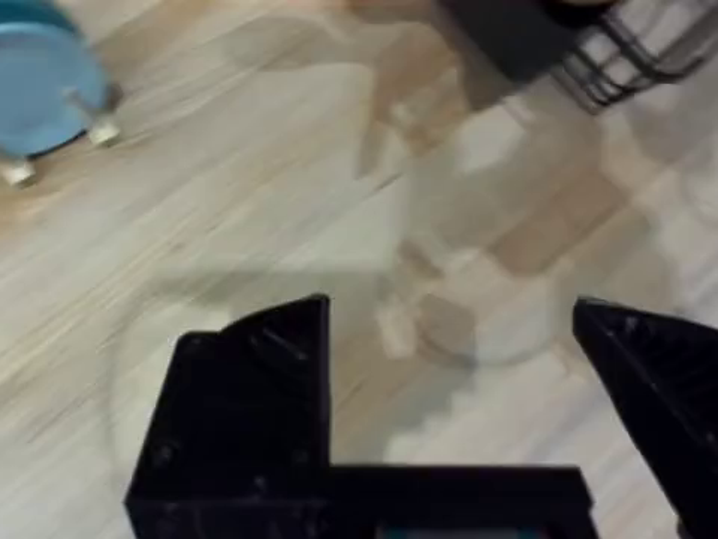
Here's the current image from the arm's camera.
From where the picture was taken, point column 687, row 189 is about 50 cm away.
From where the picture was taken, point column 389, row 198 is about 45 cm away.
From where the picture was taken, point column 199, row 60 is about 44 cm away.
